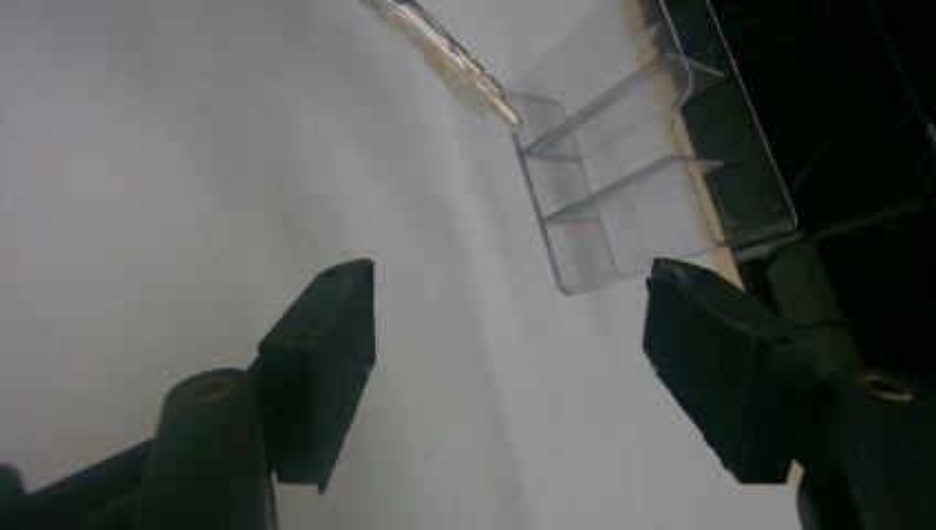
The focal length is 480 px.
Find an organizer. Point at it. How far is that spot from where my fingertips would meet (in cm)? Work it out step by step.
Where the fingertips would meet: at (505, 292), depth ≈ 11.2 cm
Organizer: at (654, 182), depth ≈ 21.6 cm
Ahead = object depth − fingertip depth = 21.6 − 11.2 = 10.4 cm
Right of the fingertips ≈ 7.6 cm
Down from the fingertips ≈ -4.4 cm
Distance = √(ahead² + right² + down²) = √(10.4² + 7.6² + (-4.4)²) = 13.6 cm
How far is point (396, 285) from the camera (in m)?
0.198
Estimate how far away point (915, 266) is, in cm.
131.6
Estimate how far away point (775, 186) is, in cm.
22.3
